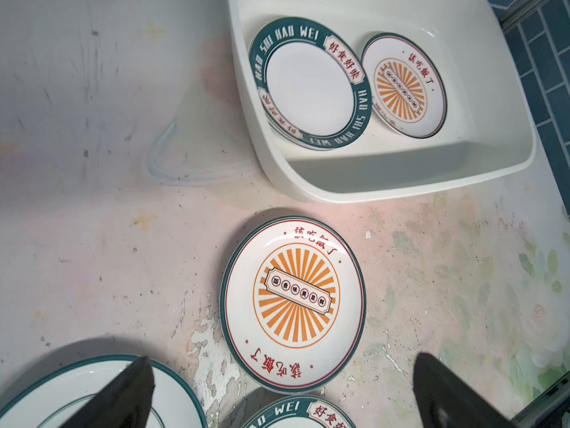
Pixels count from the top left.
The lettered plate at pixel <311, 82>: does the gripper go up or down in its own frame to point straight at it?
In the end effector's frame, the vertical direction toward the lettered plate at pixel <311, 82> is up.

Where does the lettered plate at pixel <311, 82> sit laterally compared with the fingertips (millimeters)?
From here, 38 millimeters right.

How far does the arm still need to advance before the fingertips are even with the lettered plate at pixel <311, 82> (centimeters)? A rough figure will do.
The lettered plate at pixel <311, 82> is 34 centimeters ahead.

